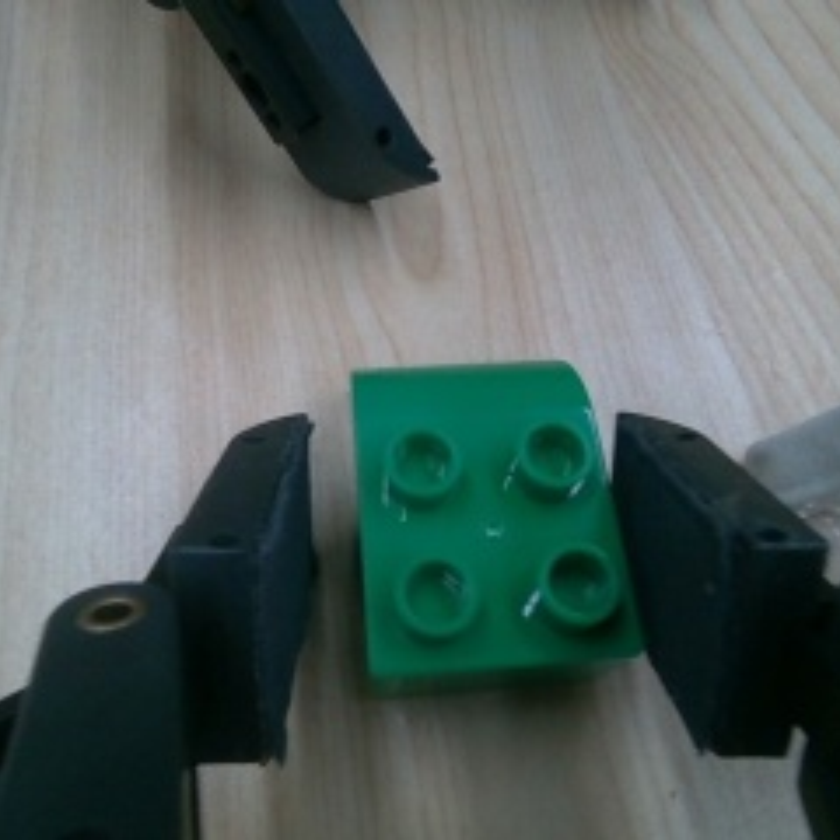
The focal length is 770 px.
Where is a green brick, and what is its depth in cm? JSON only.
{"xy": [498, 603], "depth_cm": 8.0}
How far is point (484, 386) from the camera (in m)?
0.092
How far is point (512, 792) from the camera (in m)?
0.096
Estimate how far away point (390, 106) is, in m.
0.116
